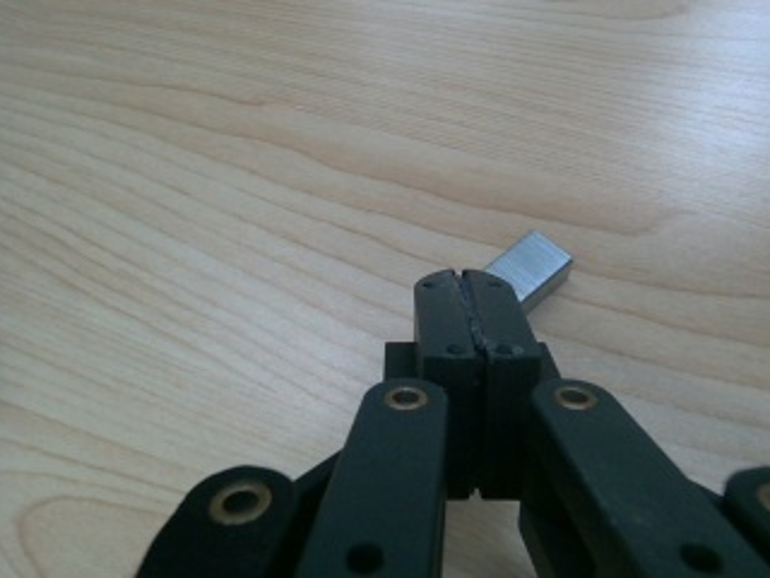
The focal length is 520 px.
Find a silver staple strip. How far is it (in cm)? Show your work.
Location: (532, 268)
Edge pixels: (512, 247), (553, 288)
Span in pixels = sqrt((553 - 512)^2 + (288 - 247)^2) = 58 px
Real span: about 1.3 cm
Distance from the camera = focal length * real span / span in pixels = 520 * 1.3 / 58 = 11.7 cm
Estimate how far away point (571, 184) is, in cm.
14.3
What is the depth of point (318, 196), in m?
0.149
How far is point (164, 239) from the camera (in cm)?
14.6
